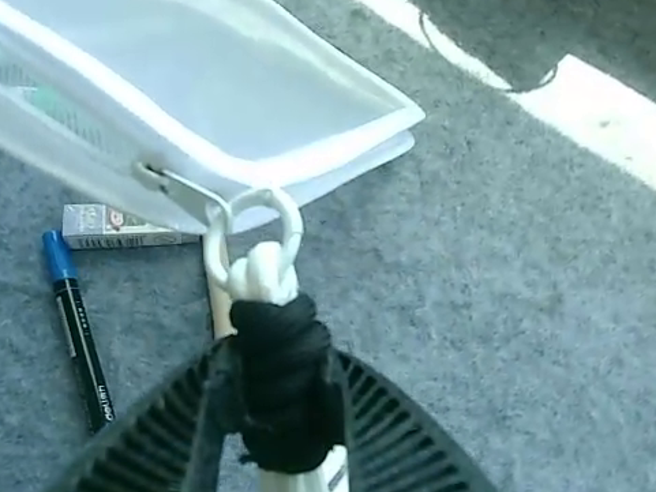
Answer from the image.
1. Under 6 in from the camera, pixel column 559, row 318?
No
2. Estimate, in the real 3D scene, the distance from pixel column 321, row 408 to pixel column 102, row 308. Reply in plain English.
Around 7.1 in.
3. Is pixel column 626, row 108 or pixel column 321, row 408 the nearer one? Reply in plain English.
Pixel column 321, row 408 is closest.
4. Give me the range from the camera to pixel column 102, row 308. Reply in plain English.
Close to 10.7 in.
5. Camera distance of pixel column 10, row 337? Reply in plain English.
Depth: 10.2 in.
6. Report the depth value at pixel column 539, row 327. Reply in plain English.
I'd say 12.2 in.
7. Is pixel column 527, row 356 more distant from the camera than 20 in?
No
